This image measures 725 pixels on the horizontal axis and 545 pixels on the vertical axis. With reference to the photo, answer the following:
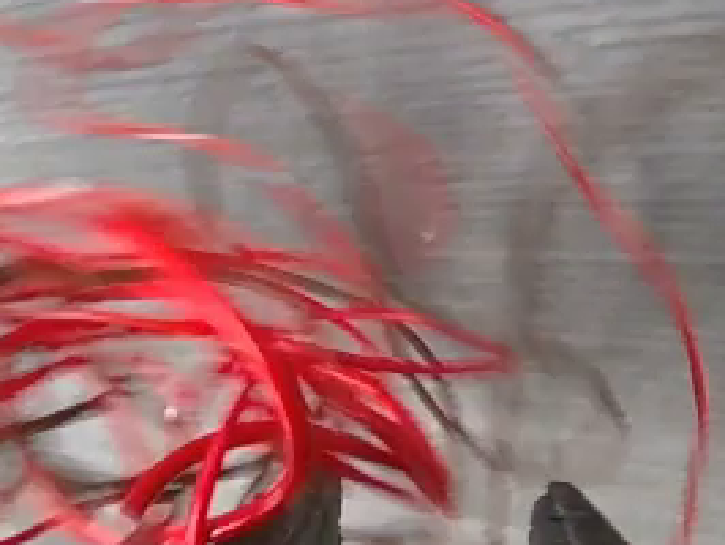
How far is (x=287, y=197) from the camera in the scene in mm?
202

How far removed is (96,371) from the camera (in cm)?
23.3

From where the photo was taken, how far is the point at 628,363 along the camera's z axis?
168 millimetres

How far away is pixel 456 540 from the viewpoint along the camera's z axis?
0.640ft

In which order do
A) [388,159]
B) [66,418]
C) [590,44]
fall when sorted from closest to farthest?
[590,44] → [388,159] → [66,418]

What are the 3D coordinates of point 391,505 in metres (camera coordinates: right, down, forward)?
(0.006, 0.045, 0.202)

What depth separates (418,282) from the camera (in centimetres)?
18.8

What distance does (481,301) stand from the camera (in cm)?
18.1

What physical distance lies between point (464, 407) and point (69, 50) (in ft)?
0.364

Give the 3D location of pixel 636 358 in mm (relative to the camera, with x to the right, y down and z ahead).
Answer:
(44, 14, 166)

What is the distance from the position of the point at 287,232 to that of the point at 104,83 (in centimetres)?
5.2

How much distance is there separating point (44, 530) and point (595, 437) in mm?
155

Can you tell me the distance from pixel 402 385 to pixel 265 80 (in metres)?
0.060

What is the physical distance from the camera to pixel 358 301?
0.645 feet

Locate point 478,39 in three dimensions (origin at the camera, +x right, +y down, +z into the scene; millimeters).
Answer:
(19, -37, 172)

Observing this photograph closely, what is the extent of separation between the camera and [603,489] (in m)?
0.174

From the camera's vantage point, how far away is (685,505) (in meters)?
0.166

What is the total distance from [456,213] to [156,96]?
7.0 centimetres

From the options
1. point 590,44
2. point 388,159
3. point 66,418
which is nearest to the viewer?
point 590,44

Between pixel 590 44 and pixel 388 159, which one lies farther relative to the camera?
pixel 388 159

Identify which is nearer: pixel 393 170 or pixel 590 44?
pixel 590 44

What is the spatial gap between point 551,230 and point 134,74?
0.308 ft
